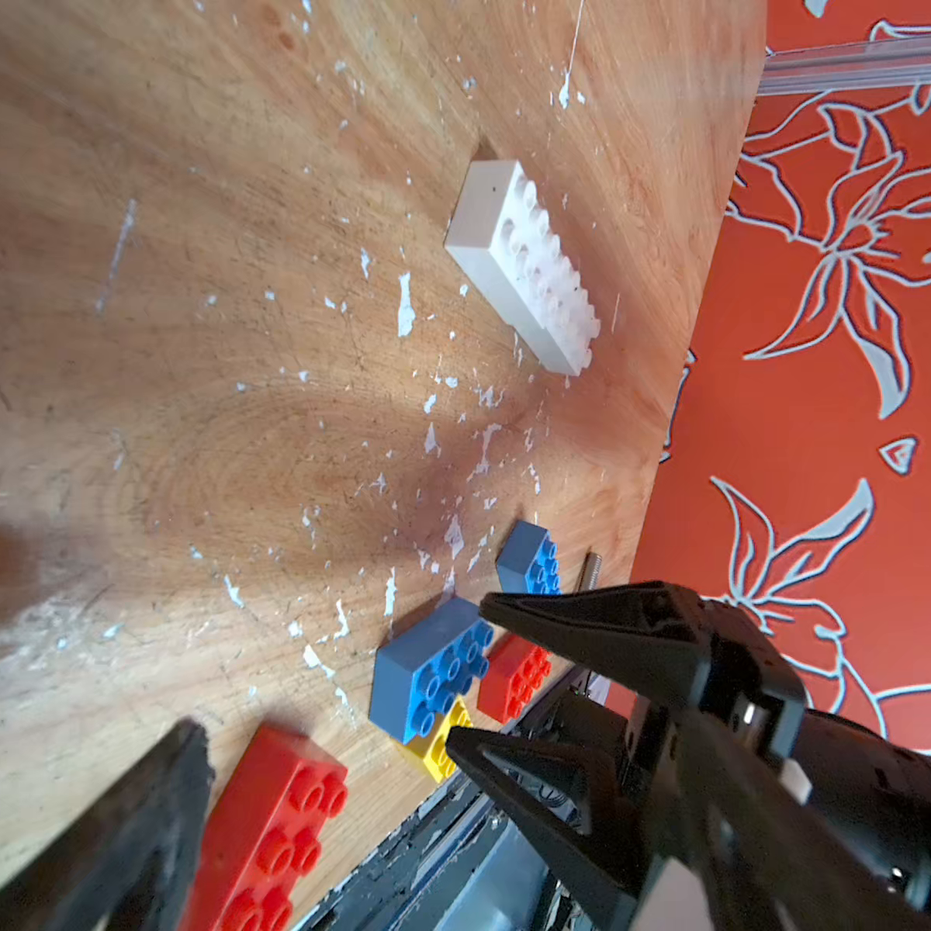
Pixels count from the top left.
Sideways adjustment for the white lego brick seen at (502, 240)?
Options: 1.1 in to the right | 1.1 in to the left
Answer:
1.1 in to the right
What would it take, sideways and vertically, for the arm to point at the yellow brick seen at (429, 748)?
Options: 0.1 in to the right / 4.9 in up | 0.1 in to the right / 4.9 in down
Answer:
0.1 in to the right / 4.9 in down
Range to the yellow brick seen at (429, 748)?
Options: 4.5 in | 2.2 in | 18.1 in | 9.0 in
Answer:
9.0 in
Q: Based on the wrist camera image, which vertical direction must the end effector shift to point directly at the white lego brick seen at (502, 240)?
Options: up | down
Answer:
up
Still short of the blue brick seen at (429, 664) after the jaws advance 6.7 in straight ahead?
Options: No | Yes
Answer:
No
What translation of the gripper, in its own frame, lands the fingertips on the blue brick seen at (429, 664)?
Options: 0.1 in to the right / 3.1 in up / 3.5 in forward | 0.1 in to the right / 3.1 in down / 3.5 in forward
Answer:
0.1 in to the right / 3.1 in down / 3.5 in forward
